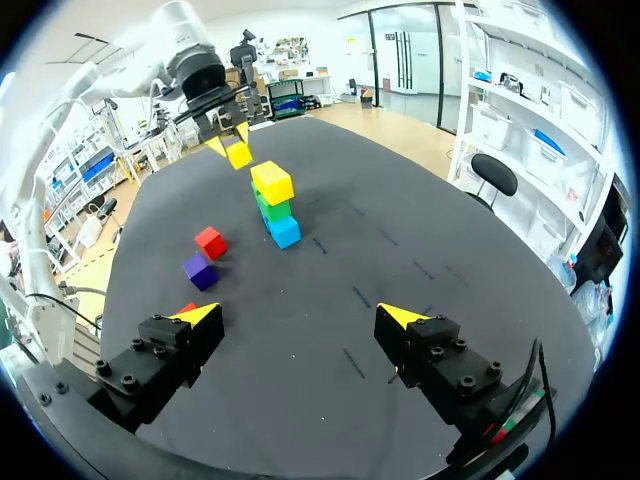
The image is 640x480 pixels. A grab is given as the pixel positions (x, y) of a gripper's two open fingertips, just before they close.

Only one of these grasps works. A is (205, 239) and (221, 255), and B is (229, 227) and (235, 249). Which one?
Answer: A

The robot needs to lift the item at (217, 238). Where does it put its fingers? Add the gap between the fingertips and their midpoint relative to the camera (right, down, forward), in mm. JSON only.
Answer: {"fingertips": [[188, 256], [240, 237]], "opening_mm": 85, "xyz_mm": [-132, 20, 282]}

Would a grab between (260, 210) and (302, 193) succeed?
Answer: Yes

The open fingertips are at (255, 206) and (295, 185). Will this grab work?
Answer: Yes

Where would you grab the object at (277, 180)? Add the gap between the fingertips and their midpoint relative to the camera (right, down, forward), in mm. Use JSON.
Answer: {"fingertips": [[251, 210], [299, 182]], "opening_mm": 75, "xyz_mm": [-37, -46, 259]}

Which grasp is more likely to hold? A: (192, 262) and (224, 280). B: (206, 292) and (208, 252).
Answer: A

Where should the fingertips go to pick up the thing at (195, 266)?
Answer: [[188, 286], [218, 264]]

